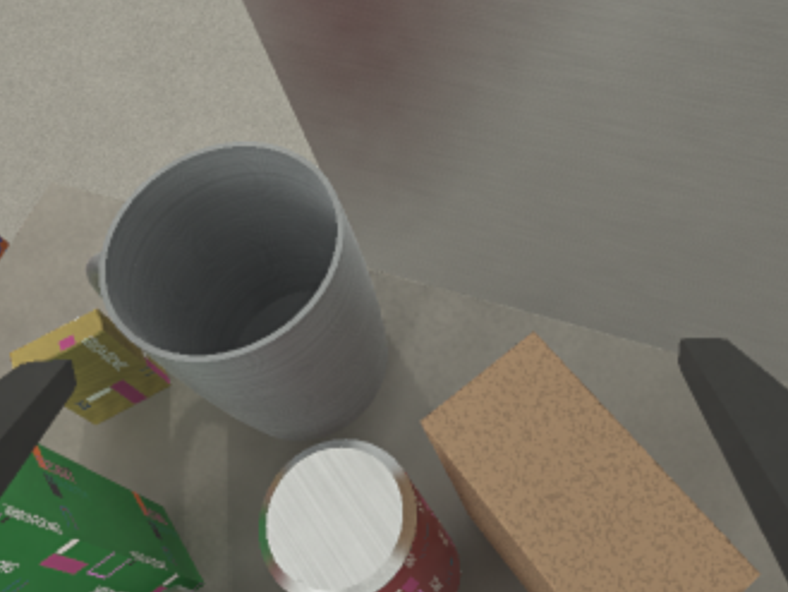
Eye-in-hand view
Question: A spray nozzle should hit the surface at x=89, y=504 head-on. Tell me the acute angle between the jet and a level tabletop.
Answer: Approx. 0°.

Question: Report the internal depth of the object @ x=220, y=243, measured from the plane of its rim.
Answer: Approx. 12.6 centimeters.

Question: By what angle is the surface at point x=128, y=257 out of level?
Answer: Approx. 90°.

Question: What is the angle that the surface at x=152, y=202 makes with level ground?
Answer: Approx. 89°.

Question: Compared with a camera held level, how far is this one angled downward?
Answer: Approx. 62°.

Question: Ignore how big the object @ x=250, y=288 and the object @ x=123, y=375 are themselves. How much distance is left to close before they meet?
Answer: Approx. 0.4 centimeters.

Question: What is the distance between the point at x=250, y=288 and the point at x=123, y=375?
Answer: Approx. 7.5 centimeters.

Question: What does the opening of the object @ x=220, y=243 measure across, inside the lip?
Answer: Approx. 9.4 centimeters.

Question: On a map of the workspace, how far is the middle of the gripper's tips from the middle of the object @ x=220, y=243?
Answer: Approx. 15.4 centimeters.

